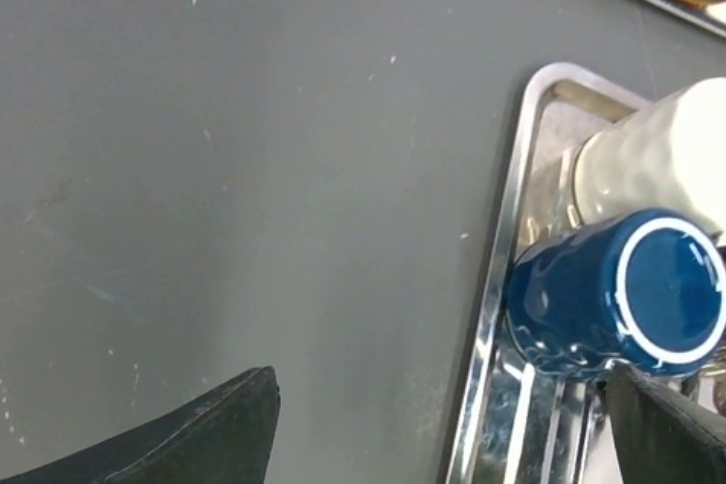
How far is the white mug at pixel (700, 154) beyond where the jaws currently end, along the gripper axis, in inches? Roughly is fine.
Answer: Approximately 7 inches.
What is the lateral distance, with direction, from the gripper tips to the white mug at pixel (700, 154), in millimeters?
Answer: 131 millimeters right.
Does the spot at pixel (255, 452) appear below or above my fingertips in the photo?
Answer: Below.
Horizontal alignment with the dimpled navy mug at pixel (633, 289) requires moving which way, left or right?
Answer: Right.
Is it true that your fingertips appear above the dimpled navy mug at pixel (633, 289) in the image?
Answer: No.
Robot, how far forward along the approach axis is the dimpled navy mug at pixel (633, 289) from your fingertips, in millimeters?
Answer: Approximately 102 millimeters.
